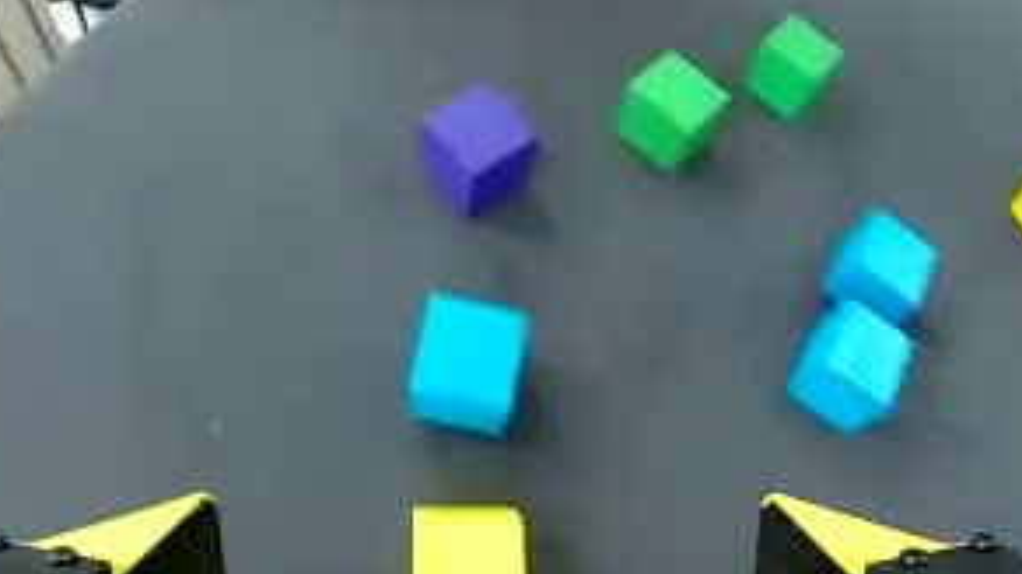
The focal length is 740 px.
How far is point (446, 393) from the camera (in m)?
0.21
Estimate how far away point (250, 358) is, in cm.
23.2
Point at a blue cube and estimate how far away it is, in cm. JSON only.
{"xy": [474, 341], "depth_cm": 21.4}
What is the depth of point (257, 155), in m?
0.27
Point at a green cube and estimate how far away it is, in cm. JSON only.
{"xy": [670, 117], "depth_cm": 27.0}
